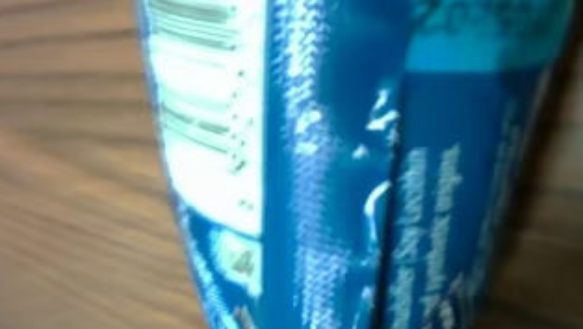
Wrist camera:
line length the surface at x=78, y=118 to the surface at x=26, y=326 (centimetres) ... 9.1
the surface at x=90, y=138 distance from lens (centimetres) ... 14.2
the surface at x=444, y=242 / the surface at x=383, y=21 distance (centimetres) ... 2.7
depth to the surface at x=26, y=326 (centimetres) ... 19.7
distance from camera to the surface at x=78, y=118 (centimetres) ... 14.2
